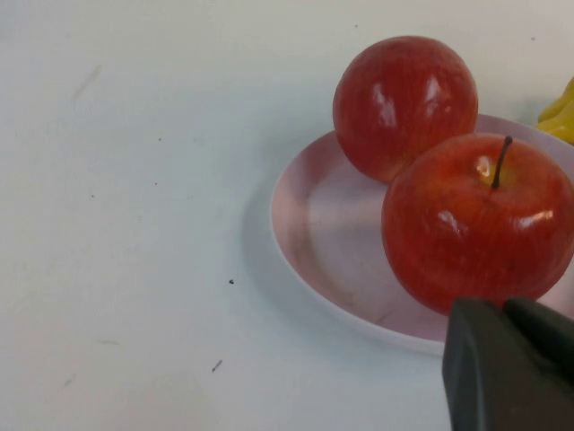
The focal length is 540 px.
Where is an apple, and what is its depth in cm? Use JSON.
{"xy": [405, 94], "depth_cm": 27.0}
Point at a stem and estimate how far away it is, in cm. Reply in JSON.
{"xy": [495, 184], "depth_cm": 21.6}
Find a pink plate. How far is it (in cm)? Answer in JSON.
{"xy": [326, 206], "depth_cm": 32.6}
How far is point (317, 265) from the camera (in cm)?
29.2
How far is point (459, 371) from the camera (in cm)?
10.2
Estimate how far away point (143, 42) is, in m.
0.522
